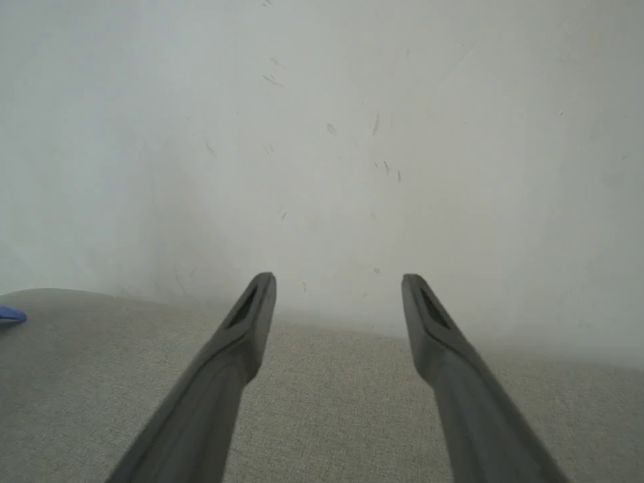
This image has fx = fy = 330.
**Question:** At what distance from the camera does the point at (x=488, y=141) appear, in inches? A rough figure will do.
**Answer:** 16 in.

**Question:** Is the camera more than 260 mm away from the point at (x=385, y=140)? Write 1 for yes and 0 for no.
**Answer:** 1

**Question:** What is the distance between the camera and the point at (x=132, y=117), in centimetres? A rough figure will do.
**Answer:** 55 cm.

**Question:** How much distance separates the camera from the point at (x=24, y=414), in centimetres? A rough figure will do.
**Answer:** 31 cm.

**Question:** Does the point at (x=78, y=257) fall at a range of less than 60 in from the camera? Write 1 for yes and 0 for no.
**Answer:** 1

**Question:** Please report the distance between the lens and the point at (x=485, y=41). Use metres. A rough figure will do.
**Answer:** 0.36 m.

